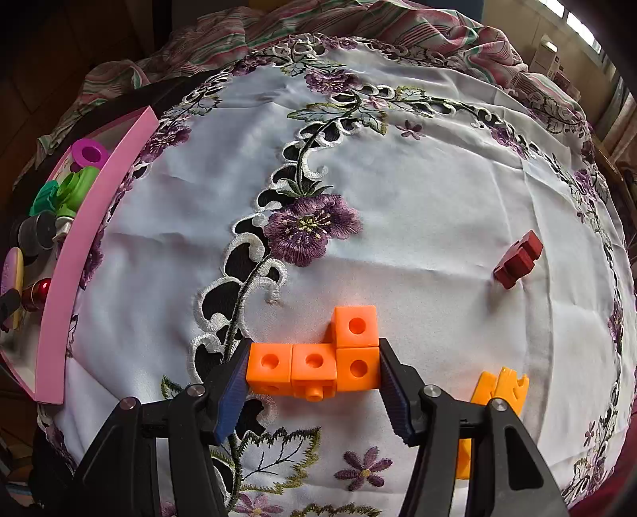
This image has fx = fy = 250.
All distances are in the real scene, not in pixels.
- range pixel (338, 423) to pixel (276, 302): 7.3 centimeters
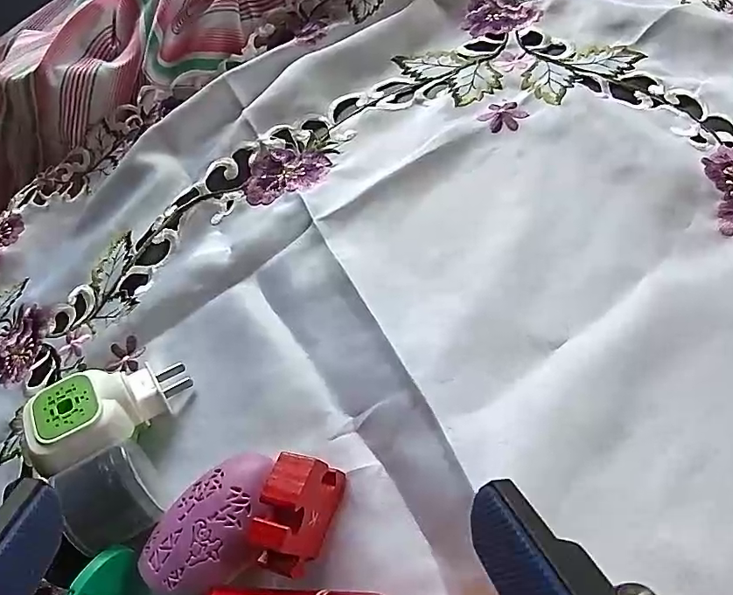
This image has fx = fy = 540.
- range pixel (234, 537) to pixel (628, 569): 14.6 centimeters
